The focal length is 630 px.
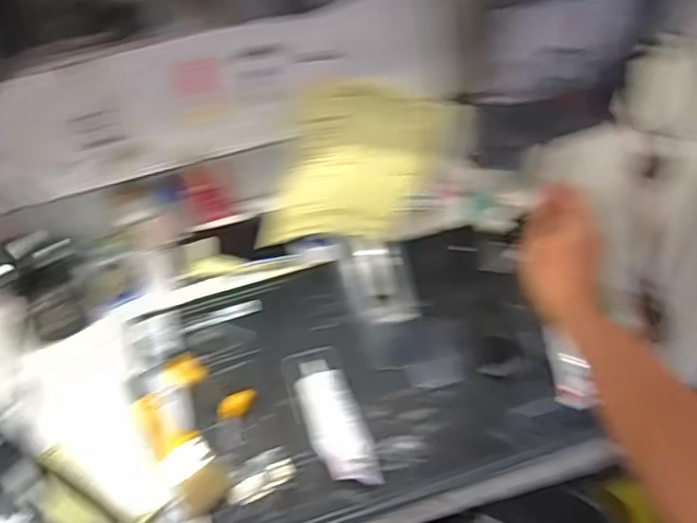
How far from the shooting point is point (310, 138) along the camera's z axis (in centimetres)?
43.3

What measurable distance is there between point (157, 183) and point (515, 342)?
1.670 feet

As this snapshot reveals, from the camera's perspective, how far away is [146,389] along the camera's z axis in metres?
0.782

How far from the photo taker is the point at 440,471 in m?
0.722

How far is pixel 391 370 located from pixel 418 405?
0.174 ft

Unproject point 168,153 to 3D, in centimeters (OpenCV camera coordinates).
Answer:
(-11.7, -7.0, 41.0)

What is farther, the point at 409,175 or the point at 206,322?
the point at 206,322

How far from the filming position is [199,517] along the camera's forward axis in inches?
27.80

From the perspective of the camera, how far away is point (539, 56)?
372 mm

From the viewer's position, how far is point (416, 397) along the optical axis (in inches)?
29.76

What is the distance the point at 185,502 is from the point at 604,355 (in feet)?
1.582

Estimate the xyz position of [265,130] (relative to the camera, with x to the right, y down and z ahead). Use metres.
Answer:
(-0.055, -0.088, 0.421)

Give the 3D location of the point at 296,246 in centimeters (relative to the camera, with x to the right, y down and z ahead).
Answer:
(-7.3, -2.1, 87.4)

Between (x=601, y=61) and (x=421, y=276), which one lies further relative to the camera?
(x=421, y=276)

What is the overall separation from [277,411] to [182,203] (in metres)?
0.315

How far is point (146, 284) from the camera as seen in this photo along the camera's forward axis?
33.91 inches

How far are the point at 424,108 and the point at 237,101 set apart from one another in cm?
12.2

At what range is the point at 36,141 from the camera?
0.367 metres

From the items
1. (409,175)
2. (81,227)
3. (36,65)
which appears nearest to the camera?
(36,65)

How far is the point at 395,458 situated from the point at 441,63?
0.491 m

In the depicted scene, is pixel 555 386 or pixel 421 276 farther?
pixel 421 276

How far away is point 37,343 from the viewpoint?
32.76 inches

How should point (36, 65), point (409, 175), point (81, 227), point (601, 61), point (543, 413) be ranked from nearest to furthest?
point (36, 65)
point (601, 61)
point (409, 175)
point (543, 413)
point (81, 227)
